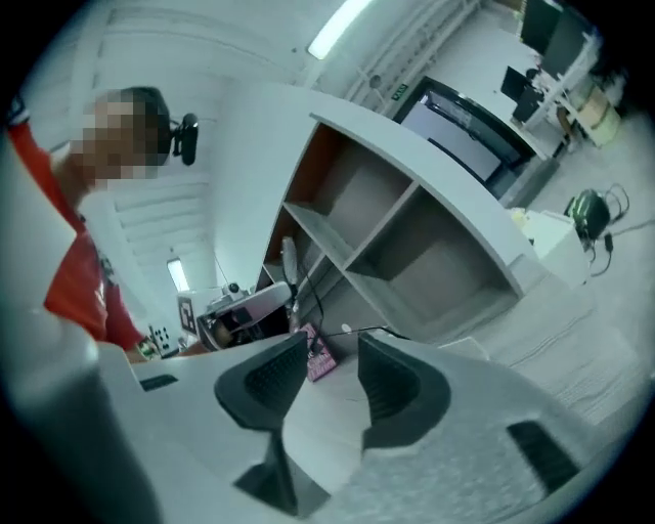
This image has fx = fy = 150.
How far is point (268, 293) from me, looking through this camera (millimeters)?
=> 154
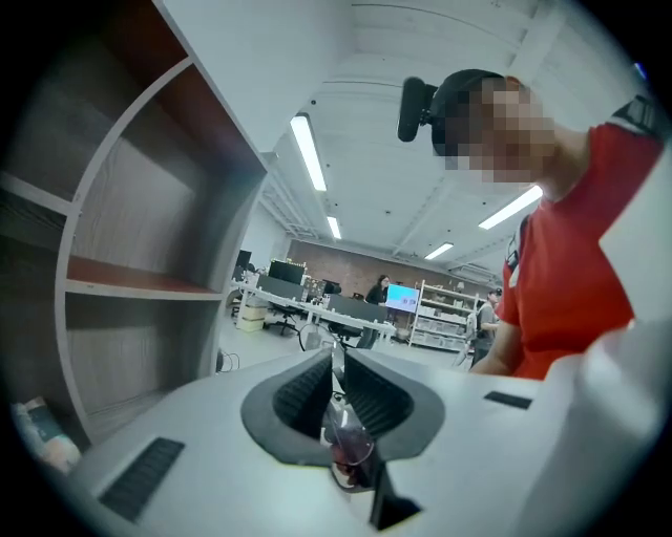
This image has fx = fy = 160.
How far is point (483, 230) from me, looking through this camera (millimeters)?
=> 2462
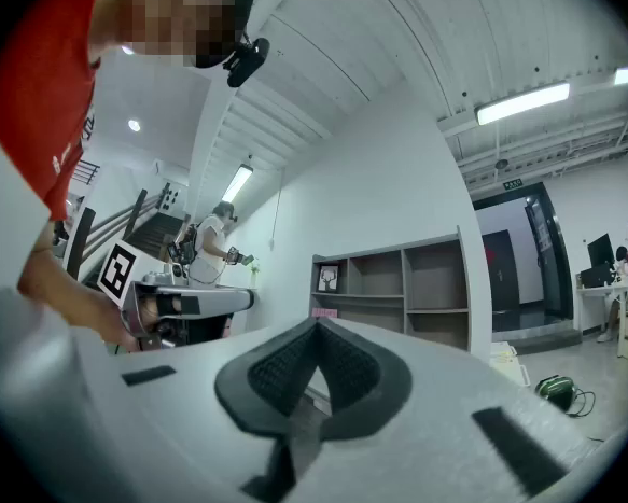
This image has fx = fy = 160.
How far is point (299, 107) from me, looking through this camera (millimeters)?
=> 1411
